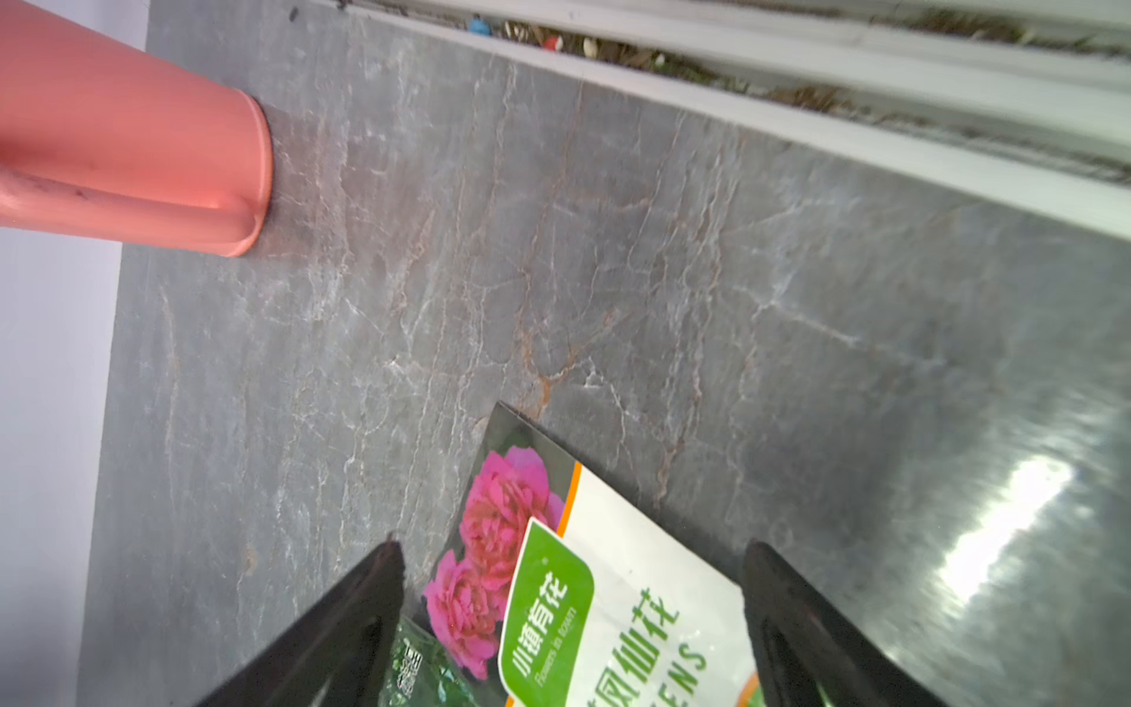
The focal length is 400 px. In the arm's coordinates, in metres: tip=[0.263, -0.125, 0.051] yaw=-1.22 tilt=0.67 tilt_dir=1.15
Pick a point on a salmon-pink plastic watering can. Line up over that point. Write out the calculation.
Salmon-pink plastic watering can: at (122, 154)
Where the gripper would land: (629, 508)
Gap right in the picture ≈ -0.218 m
Gap up in the picture ≈ 0.128 m
Picture right, in the arm's axes = (cos(yaw), sin(yaw)) = (cos(-1.22), sin(-1.22)) = (0.344, -0.939)
Picture up, in the arm's axes = (-sin(yaw), cos(yaw)) = (0.939, 0.344)
Move = gap right * picture right + gap up * picture up = -0.218 * (0.344, -0.939) + 0.128 * (0.939, 0.344) = (0.045, 0.249) m
Goal = tip + move = (0.263, -0.125) + (0.045, 0.249) = (0.308, 0.124) m
Distance to move = sqrt(0.045^2 + 0.249^2) = 0.253 m
Already lined up (within 0.02 m)? 0.253 >= 0.02, so no
